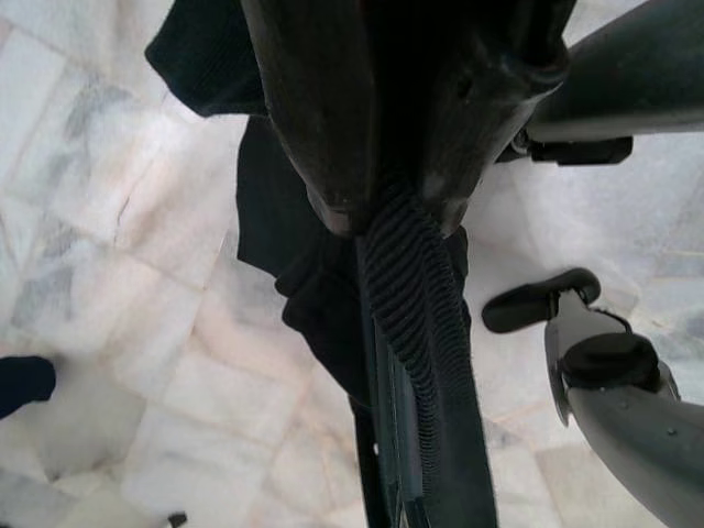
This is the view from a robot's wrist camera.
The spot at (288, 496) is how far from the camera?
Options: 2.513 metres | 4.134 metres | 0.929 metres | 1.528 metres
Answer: 0.929 metres
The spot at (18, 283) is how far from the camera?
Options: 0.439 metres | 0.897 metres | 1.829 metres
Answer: 0.897 metres
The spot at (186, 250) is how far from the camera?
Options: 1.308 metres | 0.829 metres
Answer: 0.829 metres
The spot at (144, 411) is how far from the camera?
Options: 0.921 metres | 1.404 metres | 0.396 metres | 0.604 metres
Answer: 0.921 metres
